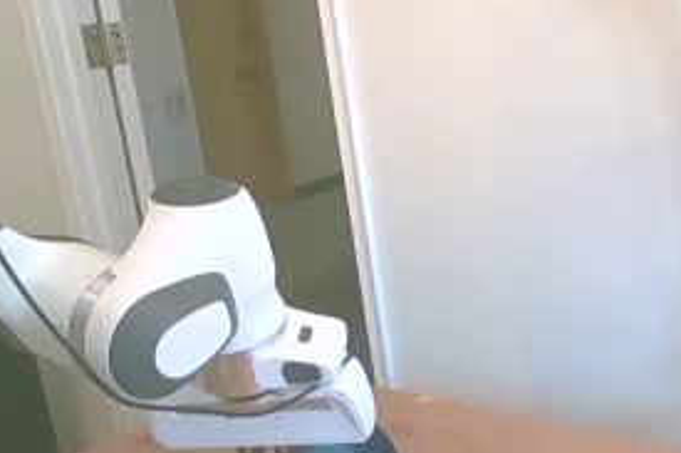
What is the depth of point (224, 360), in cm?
77.8
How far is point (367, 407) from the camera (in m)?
0.839
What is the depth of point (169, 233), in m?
0.710
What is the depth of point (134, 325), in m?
0.674
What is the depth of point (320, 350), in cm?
79.9
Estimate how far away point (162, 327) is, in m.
0.680
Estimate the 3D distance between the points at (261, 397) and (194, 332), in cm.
13.4
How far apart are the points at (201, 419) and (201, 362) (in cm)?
15.2
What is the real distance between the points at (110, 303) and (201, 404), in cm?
19.1
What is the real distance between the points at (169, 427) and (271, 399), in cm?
10.1
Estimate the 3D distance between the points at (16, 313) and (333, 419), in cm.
26.9
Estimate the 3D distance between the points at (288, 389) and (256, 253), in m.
0.126
